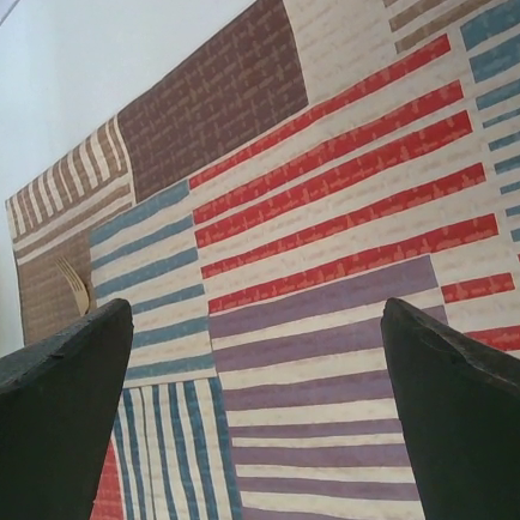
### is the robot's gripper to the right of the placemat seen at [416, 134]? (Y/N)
N

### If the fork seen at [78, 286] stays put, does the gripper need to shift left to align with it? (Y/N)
Y

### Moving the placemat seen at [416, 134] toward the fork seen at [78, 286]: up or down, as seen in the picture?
down

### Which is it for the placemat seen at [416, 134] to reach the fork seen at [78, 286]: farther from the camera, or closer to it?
farther

